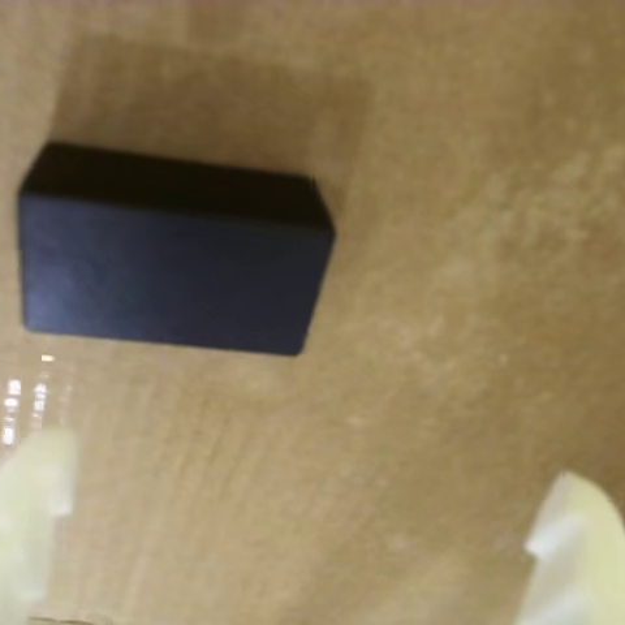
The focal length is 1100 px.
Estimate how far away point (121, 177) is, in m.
0.126
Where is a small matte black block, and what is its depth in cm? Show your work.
Location: (171, 267)
Edges: (19, 234), (322, 271)
Size in the image = sqrt((322 - 19)^2 + (271 - 234)^2) = 305 px
Real size: about 3.4 cm
Depth = focal length * real size / size in the image = 1100 * 3.4 / 305 = 12.3 cm
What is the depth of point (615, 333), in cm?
15.9
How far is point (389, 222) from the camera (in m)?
0.142
